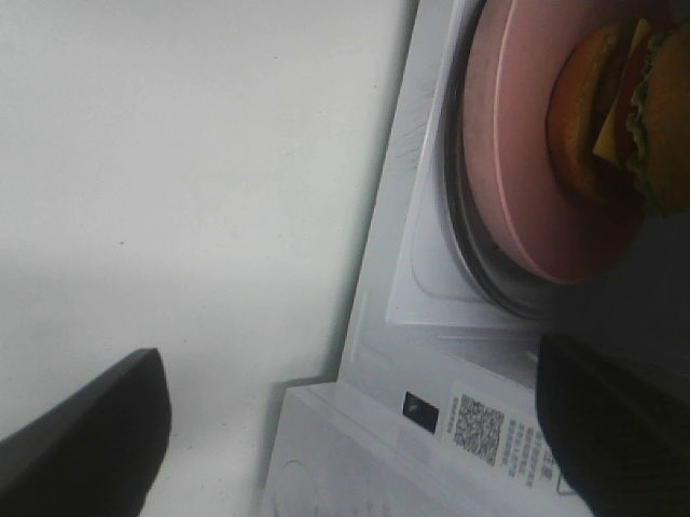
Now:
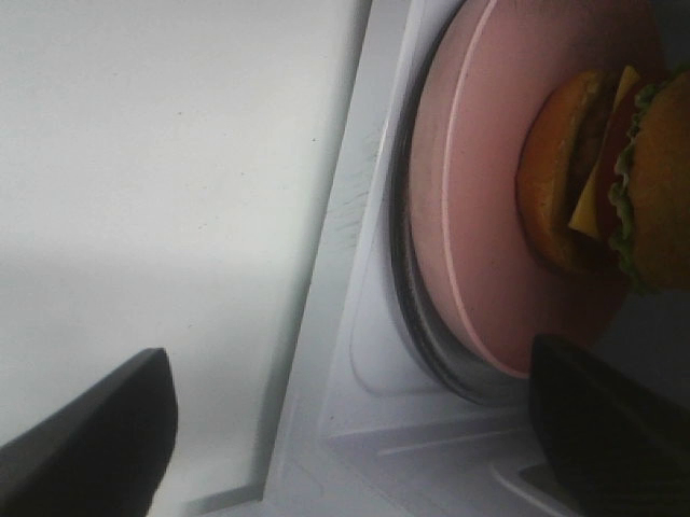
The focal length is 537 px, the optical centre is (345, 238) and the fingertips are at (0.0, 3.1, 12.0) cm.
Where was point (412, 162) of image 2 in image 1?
[465, 93]
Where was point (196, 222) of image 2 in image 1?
[286, 148]
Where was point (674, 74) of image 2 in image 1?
[679, 24]
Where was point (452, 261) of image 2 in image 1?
[500, 171]
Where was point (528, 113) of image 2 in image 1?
[557, 62]
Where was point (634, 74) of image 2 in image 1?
[646, 25]
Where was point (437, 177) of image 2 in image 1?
[489, 101]
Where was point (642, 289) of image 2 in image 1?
[654, 209]
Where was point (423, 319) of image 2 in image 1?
[470, 234]
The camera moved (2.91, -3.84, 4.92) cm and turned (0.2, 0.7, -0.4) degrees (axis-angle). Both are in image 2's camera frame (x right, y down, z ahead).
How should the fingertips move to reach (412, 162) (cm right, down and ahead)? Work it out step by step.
Same point in image 1: (465, 93)
Lens distortion: small
Without the rotation = (465, 93) rotated by (-0.2, -0.7, 0.4) degrees = (459, 96)
Parallax in y = 96 - 162 = -66 px
Pixels from centre = 96 - 238 = -142 px
Depth = (focal length * move down - pixels from centre * move ahead) / parallax = (537 * (-3.84) - (-142) * 4.92) / (-66) = (-2062.08 - (-698.64)) / (-66) = -1363.44 / (-66) = 20.7 cm
Right of the camera = (x - centre x) * depth / focal length = (412 - 345) * 20.7 / 537 = 2.6 cm
Down from the camera = (y - centre y) * depth / focal length = (162 - 238) * 20.7 / 537 = -2.9 cm
Offset = (right, down, depth) - fingertips = (2.6, -2.9, 20.7) - (0.0, 3.1, 12.0) = (2.6, -6.0, 8.7) cm
Between the fingers? no
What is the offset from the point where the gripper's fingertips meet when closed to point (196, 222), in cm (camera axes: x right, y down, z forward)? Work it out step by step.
Same point in image 1: (286, 148)
Lens distortion: small
Without the rotation = (286, 148) rotated by (-0.2, -0.7, 0.4) degrees = (280, 149)
Parallax in x = 280 - 196 = 84 px
Pixels from centre = 280 - 345 = -65 px
Depth = (focal length * move right - pixels from centre * move ahead) / parallax = (537 * 2.91 - (-65) * 4.92) / 84 = (1562.67 - (-319.8)) / 84 = 1882.47 / 84 = 22.4 cm
Right of the camera = (x - centre x) * depth / focal length = (196 - 345) * 22.4 / 537 = -6.2 cm
Down from the camera = (y - centre y) * depth / focal length = (222 - 238) * 22.4 / 537 = -0.7 cm
Offset = (right, down, depth) - fingertips = (-6.2, -0.7, 22.4) - (0.0, 3.1, 12.0) = (-6.2, -3.8, 10.4) cm
Between the fingers? no
